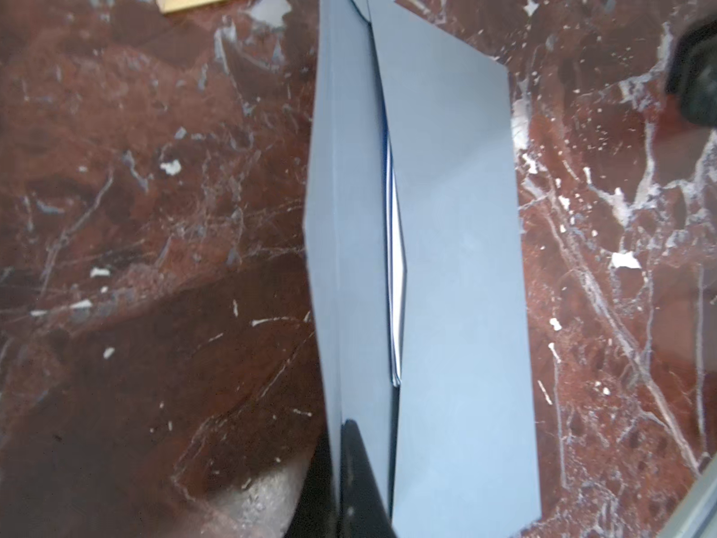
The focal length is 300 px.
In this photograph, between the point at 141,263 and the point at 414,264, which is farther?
the point at 414,264

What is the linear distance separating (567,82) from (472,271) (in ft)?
0.46

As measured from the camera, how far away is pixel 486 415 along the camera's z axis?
15.0cm

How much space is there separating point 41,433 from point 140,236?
0.214ft

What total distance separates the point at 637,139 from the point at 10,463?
353mm

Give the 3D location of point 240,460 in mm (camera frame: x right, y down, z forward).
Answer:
(-45, 68, 112)

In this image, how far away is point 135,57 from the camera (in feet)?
0.34

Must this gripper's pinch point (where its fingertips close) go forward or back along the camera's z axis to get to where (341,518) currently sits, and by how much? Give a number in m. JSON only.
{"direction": "back", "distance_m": 0.033}

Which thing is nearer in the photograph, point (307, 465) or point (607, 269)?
point (307, 465)

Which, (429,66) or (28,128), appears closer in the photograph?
(28,128)

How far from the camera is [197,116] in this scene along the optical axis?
0.11m

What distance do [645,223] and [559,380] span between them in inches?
4.94

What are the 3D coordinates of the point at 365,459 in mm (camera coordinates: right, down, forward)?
(2, 46, 78)

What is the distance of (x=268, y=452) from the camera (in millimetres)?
116

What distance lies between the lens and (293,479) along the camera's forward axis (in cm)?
11.9

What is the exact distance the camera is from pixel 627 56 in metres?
0.22

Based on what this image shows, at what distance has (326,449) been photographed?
80 mm

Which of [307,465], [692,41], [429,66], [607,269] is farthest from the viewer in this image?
[607,269]

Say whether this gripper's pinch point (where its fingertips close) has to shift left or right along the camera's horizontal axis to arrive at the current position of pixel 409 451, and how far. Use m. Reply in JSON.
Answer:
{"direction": "right", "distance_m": 0.026}

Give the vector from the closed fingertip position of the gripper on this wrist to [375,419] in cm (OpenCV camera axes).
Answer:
(1.2, 0.6, 2.6)

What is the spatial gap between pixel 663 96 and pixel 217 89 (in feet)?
1.00

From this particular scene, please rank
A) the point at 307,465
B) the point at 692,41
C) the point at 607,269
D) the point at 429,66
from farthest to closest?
the point at 607,269 > the point at 429,66 > the point at 307,465 > the point at 692,41

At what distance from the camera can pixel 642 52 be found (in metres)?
0.23

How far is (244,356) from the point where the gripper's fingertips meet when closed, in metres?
0.05

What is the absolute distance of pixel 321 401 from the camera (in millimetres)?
124

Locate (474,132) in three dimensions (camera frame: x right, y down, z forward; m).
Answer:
(0.059, -0.066, 0.158)

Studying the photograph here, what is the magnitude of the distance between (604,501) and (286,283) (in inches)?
8.60
